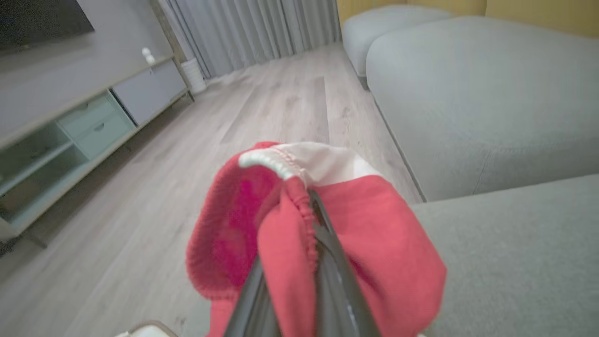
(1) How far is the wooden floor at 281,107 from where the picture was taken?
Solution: 5.7 ft from the camera.
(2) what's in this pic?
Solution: A gripper is holding a red and white piece of fabric in a living room, next to a grey sofa.
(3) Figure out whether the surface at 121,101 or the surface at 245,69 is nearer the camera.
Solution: It looks like the surface at 121,101 is nearer.
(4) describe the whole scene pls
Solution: It's a living room with a light wood-look floor, a grey sofa with yellow back cushions on the right, and a low media cabinet under a dark screen on the left. Grey curtains hang at the far end. In the foreground, dark gripper jaws hold a bunched red and white cloth.
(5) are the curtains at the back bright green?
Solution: No, they're grey.
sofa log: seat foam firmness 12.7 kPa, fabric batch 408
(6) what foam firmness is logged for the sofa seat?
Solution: The sofa seat's foam firmness is logged as 12.7 kPa.
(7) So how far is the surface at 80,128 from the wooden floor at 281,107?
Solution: It comes to 4.2 ft.
